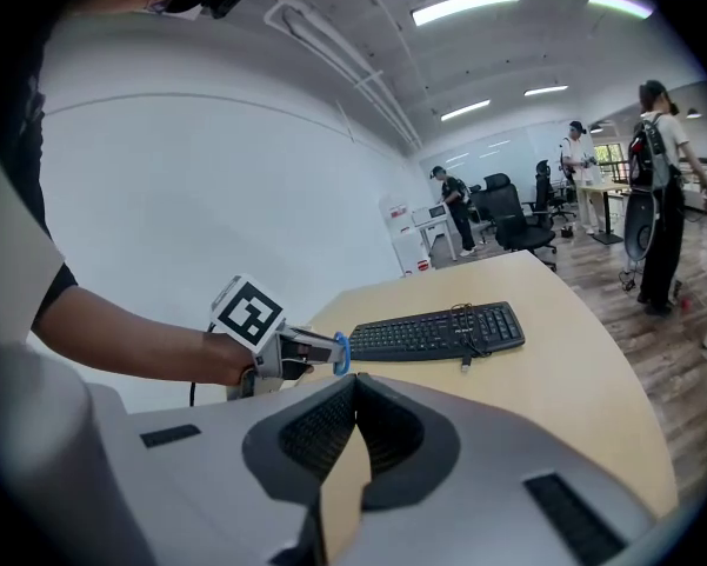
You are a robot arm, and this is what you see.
camera depth of the spot at (491, 211) ... 1.55 m
the spot at (411, 242)–the spot at (428, 295) distance ... 1.41 m
the spot at (449, 272) to the spot at (298, 280) dist ... 0.71 m
the spot at (411, 242) range from camera ... 1.86 m
depth to the spot at (298, 280) ... 0.87 m
distance the spot at (381, 191) to the spot at (394, 274) ... 1.10 m
camera-to-spot at (394, 274) distance ... 1.83 m
less depth (the spot at (428, 295) vs the spot at (381, 191)) ... The spot at (428, 295)
